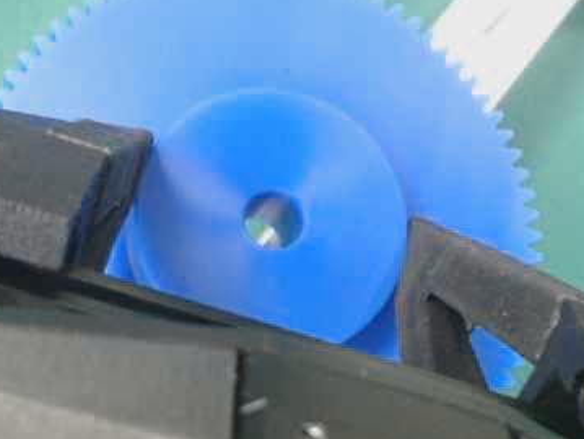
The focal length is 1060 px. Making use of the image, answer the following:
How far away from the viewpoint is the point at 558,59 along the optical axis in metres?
0.282

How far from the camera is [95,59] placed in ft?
0.568

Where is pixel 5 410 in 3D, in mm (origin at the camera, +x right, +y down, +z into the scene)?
(-24, 16, 88)

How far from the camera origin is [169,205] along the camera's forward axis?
6.69 inches

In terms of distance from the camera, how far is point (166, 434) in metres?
0.087

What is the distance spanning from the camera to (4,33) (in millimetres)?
246

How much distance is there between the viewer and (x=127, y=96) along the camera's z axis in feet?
0.569

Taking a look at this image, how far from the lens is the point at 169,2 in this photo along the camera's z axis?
0.570 ft

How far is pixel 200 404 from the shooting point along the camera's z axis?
0.092 m

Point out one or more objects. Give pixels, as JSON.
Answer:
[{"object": "raised hub", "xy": [306, 153]}]
